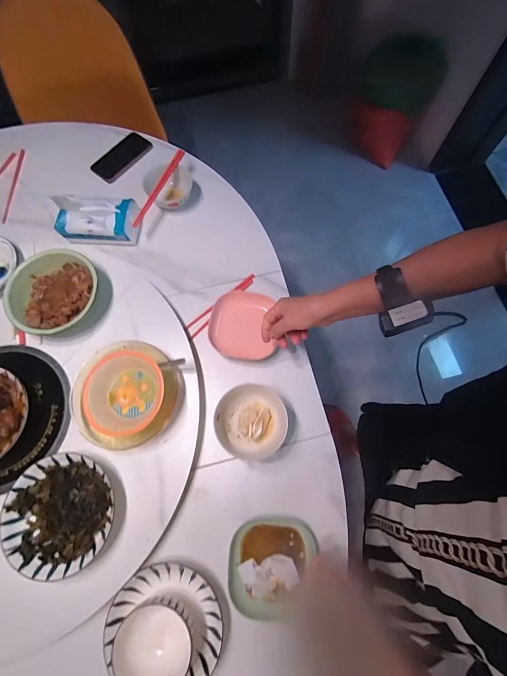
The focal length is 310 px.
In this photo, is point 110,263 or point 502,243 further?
point 110,263

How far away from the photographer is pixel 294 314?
49.0 centimetres

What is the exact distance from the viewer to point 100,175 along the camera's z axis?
0.813 m

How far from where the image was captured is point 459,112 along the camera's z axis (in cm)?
153.3

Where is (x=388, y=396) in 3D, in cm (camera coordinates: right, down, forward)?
(59.8, 25.7, 136.8)

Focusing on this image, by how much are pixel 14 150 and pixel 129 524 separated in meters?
0.969

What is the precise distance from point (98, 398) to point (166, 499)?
0.214m

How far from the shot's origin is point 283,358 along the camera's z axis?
2.096 feet

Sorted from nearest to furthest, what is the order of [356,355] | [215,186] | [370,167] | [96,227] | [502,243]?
[502,243], [96,227], [215,186], [356,355], [370,167]

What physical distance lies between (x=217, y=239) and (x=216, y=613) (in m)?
0.719

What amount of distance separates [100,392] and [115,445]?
99 mm

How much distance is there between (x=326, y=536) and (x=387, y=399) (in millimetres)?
948

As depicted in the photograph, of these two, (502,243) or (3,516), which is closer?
(502,243)

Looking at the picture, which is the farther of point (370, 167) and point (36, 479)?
point (370, 167)

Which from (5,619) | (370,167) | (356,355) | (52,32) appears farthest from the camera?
(370,167)

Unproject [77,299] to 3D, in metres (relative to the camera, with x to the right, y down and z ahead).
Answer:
(-0.339, -0.074, 0.609)

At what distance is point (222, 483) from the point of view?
58.1 centimetres

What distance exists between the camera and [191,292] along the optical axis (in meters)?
0.699

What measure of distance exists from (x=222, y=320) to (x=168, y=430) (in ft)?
0.764

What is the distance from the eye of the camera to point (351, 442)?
1.259 m

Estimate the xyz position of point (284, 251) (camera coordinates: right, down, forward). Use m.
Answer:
(0.167, -0.461, 1.652)

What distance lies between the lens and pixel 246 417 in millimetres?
556

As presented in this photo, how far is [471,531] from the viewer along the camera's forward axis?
27.6 centimetres
